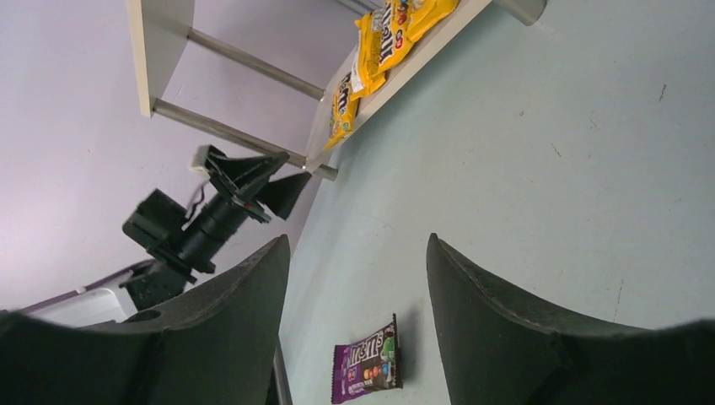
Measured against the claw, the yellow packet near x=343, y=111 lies left.
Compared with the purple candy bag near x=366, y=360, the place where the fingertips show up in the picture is higher.
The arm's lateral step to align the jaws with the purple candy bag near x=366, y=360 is 0.3 inches to the right.
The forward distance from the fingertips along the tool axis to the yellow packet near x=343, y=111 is 12.8 inches.
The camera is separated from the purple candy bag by 14.1 inches.
